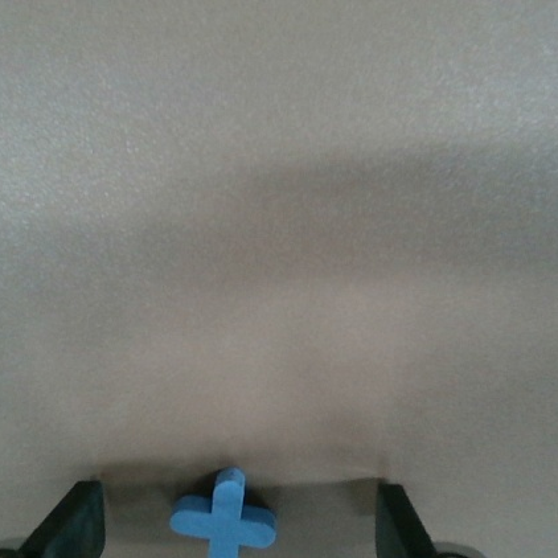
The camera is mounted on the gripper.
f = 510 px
How much distance separates the camera from the blue cross-shaped letter at (x=233, y=525), in cm?
14.3 cm or so.
